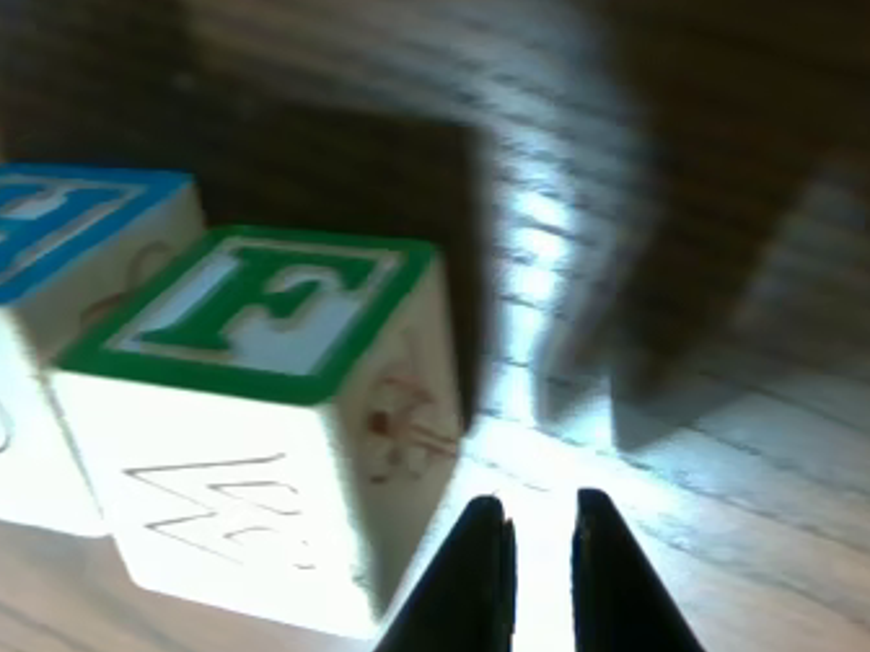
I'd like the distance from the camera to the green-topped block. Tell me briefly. 7.6 cm.
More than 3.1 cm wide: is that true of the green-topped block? Yes.
